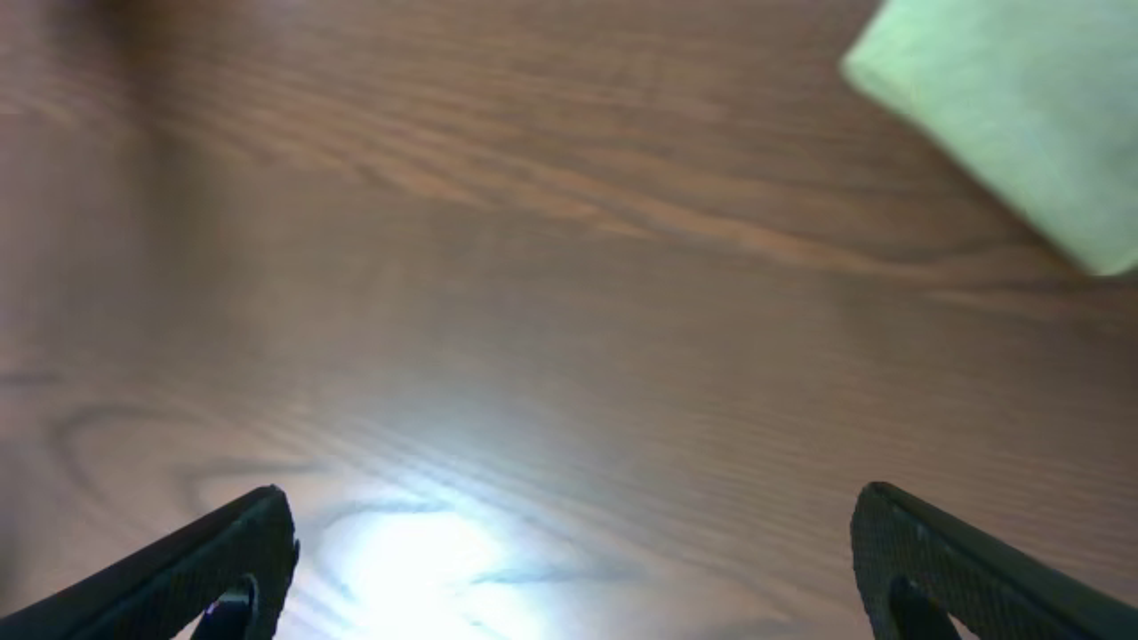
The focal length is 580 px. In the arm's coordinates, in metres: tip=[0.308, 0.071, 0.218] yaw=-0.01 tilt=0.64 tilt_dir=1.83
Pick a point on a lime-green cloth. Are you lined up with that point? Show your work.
Lime-green cloth: at (1009, 72)
Where the gripper would land if lowered straight down: (644, 457)
Error right in the image ≈ 0.188 m
Error up in the image ≈ 0.194 m
Image right, in the arm's axes = (cos(yaw), sin(yaw)) = (cos(-0.01), sin(-0.01)) = (1.000, -0.010)
Image up, in the arm's axes = (-sin(yaw), cos(yaw)) = (0.010, 1.000)
Move = error right × image right + error up × image up = 0.188 × (1.000, -0.010) + 0.194 × (0.010, 1.000) = (0.190, 0.192) m
Goal = tip + move = (0.308, 0.071) + (0.190, 0.192) = (0.498, 0.263) m
Distance to move = √(0.190² + 0.192²) = 0.270 m
Lined up (within 0.02 m)? 0.270 ≥ 0.02, so no
